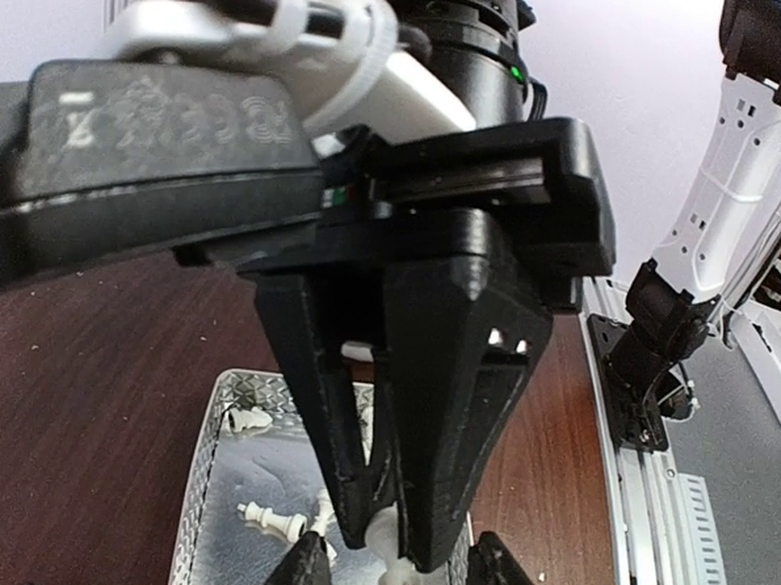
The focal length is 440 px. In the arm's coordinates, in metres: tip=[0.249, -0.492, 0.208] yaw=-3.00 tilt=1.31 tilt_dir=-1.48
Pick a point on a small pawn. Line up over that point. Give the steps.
Small pawn: pixel (288, 526)
Going straight down, the gripper lands at: (393, 565)
Gap right in the picture ≈ -0.041 m
Gap up in the picture ≈ 0.083 m
Picture right, in the arm's axes = (cos(yaw), sin(yaw)) = (cos(-3.00), sin(-3.00)) = (-0.990, -0.141)
Picture up, in the arm's axes = (-sin(yaw), cos(yaw)) = (0.141, -0.990)
Move = gap right × picture right + gap up × picture up = -0.041 × (-0.990, -0.141) + 0.083 × (0.141, -0.990) = (0.052, -0.076) m
Target = tip + move = (0.249, -0.492) + (0.052, -0.076) = (0.301, -0.568) m
Length of the move = √(0.052² + (-0.076)²) = 0.092 m
Lined up to begin with (within 0.02 m)? 0.092 ≥ 0.02, so no
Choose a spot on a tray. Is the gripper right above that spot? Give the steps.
Tray: pixel (223, 559)
Going straight down, the gripper lands at: (393, 565)
Gap right in the picture ≈ -0.079 m
Gap up in the picture ≈ 0.052 m
Picture right, in the arm's axes = (cos(yaw), sin(yaw)) = (cos(-3.00), sin(-3.00)) = (-0.990, -0.141)
Picture up, in the arm's axes = (-sin(yaw), cos(yaw)) = (0.141, -0.990)
Move = gap right × picture right + gap up × picture up = -0.079 × (-0.990, -0.141) + 0.052 × (0.141, -0.990) = (0.086, -0.040) m
Target = tip + move = (0.249, -0.492) + (0.086, -0.040) = (0.335, -0.532) m
Length of the move = √(0.086² + (-0.040)²) = 0.095 m
Lined up (within 0.02 m)? 0.095 ≥ 0.02, so no
